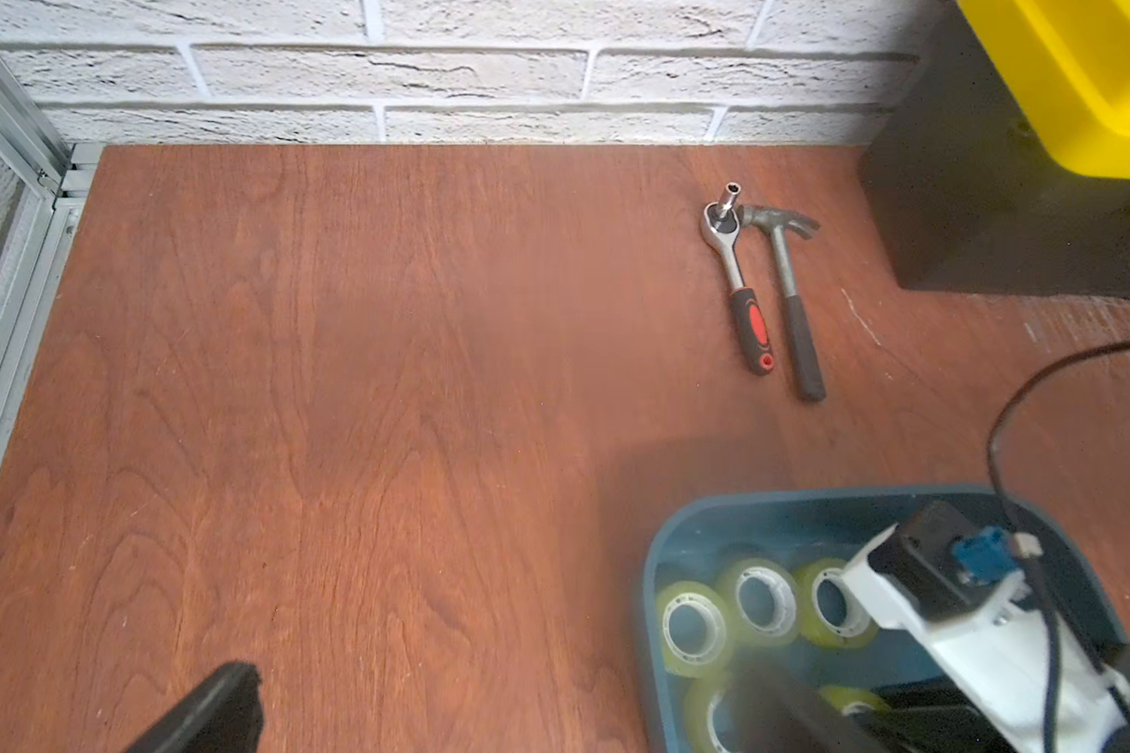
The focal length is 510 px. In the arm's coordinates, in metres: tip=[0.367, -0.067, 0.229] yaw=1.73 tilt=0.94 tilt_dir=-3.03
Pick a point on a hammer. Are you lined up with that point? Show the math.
Hammer: pixel (770, 219)
Spot straight below the gripper: (481, 664)
Error right in the image ≈ 0.241 m
Error up in the image ≈ 0.313 m
Image right, in the arm's axes = (cos(yaw), sin(yaw)) = (cos(1.73), sin(1.73)) = (-0.159, 0.987)
Image up, in the arm's axes = (-sin(yaw), cos(yaw)) = (-0.987, -0.159)
Move = error right * image right + error up * image up = 0.241 * (-0.159, 0.987) + 0.313 * (-0.987, -0.159) = (-0.347, 0.188) m
New position = tip + move = (0.367, -0.067) + (-0.347, 0.188) = (0.020, 0.121) m
Length of the move = sqrt((-0.347)^2 + 0.188^2) = 0.395 m
Lined up (within 0.02 m)? 0.395 >= 0.02, so no
